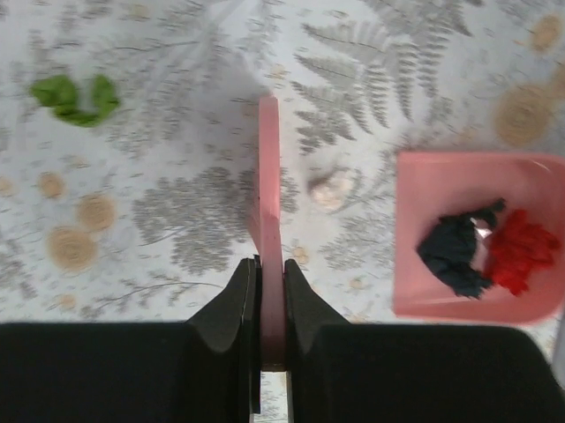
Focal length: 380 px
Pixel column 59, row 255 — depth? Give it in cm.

Approximately 31.0 cm.

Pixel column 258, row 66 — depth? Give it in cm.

Approximately 26.5 cm.

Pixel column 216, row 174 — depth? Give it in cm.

Approximately 29.0 cm.

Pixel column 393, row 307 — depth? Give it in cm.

Approximately 33.4 cm.

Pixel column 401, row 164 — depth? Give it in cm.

Approximately 29.1 cm.

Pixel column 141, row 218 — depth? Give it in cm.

Approximately 30.1 cm.

